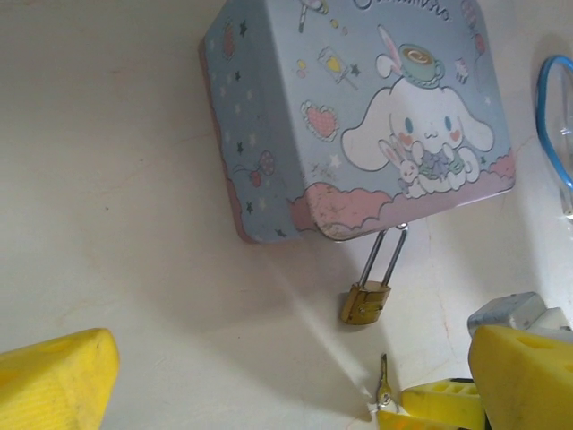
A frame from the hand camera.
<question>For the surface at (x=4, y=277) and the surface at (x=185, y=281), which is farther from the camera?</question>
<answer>the surface at (x=185, y=281)</answer>
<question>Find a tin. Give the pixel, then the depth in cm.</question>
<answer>(x=358, y=116), 15.7 cm</answer>
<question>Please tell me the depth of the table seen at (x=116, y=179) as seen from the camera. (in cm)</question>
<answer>16.7 cm</answer>
